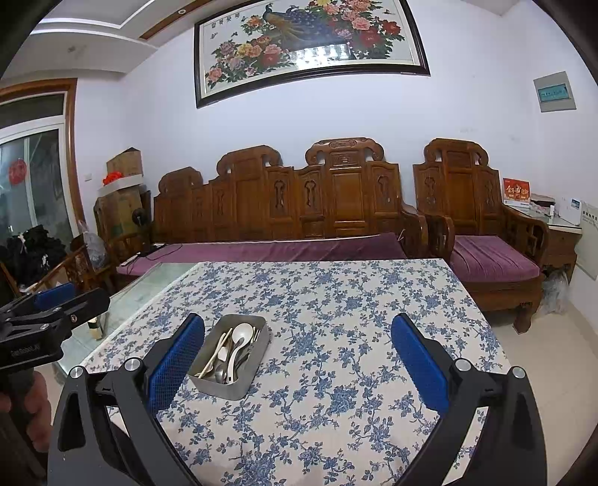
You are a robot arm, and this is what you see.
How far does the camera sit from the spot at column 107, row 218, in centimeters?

153.9cm.

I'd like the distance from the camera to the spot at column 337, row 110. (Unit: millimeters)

1323mm.

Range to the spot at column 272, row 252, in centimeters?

134.2cm.

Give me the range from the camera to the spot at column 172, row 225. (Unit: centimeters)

184.0cm.

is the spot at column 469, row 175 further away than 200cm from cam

No.

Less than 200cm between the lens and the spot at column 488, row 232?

Yes.

